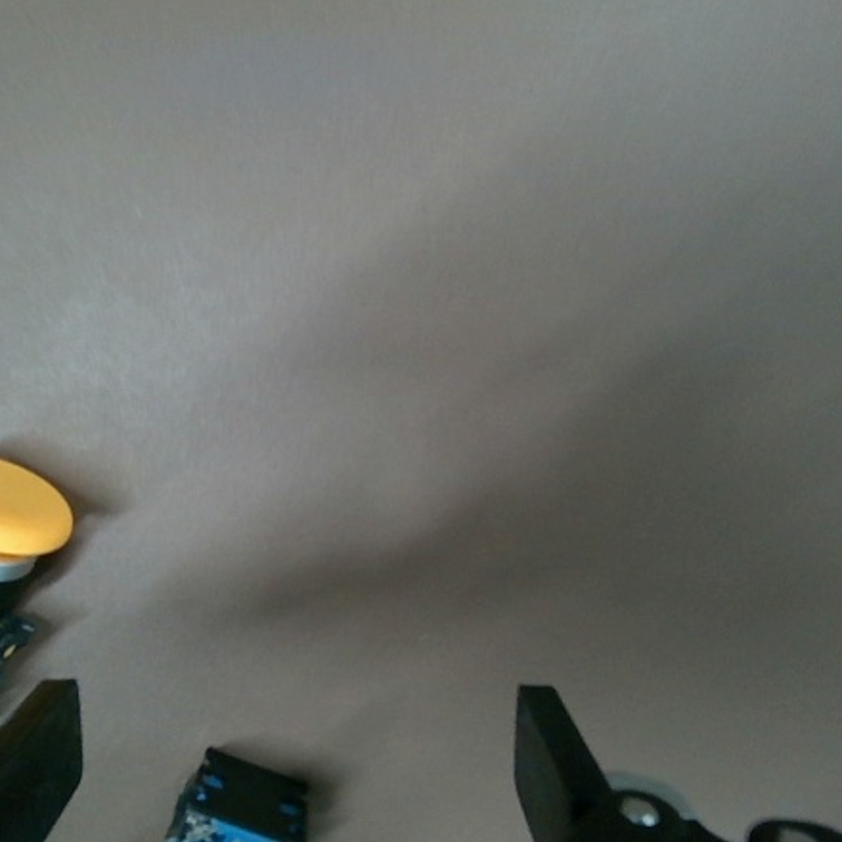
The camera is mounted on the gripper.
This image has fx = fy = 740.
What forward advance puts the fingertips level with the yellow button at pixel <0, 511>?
around 19 millimetres

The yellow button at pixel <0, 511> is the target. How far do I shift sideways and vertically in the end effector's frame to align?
left 74 millimetres; up 38 millimetres

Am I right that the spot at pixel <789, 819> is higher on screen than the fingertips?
no

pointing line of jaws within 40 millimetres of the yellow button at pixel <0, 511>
no

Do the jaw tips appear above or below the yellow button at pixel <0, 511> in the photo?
below

